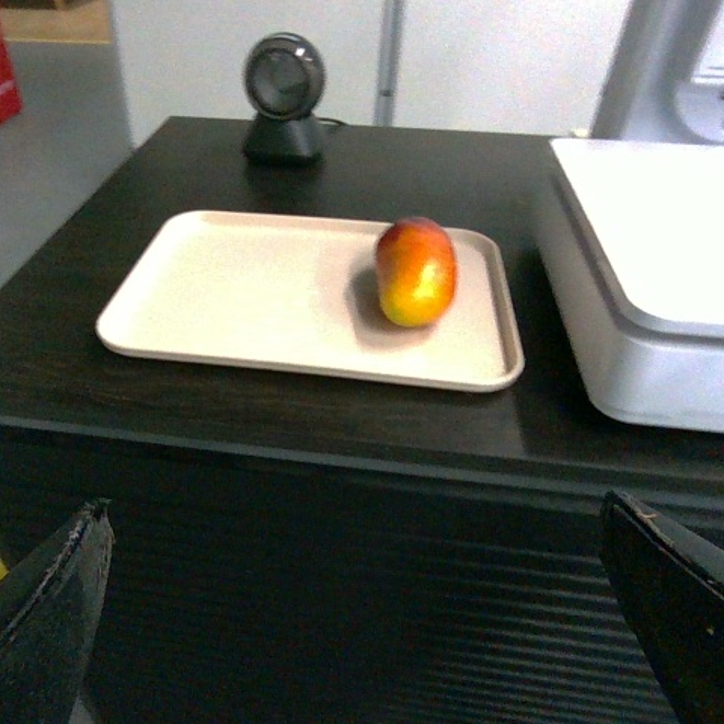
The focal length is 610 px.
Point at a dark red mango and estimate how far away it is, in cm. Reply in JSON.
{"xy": [417, 270], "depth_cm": 43.1}
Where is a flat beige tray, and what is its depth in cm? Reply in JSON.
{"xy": [254, 294], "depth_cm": 49.4}
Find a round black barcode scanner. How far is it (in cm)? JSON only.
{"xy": [282, 94], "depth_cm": 68.0}
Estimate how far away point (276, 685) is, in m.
0.556
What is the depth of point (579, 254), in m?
0.417
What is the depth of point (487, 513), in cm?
38.5
